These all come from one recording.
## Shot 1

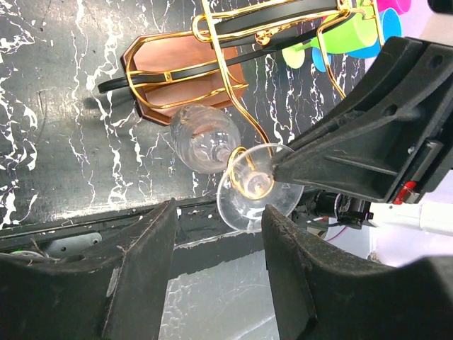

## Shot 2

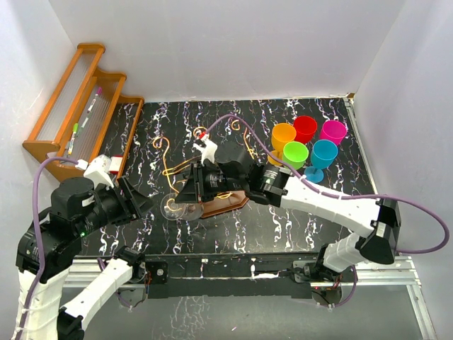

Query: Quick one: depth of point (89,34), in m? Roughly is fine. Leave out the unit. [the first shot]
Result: 0.38
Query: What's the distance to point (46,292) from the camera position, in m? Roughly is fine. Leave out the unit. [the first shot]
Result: 0.05
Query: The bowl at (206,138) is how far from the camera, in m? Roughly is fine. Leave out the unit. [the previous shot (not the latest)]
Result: 0.26
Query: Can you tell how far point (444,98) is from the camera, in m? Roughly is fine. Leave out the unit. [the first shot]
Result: 0.15
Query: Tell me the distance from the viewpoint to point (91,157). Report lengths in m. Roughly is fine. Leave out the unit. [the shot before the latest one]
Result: 0.39
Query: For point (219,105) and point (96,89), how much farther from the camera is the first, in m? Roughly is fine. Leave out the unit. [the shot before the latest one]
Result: 0.11
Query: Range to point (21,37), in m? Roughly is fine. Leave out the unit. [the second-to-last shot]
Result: 0.34
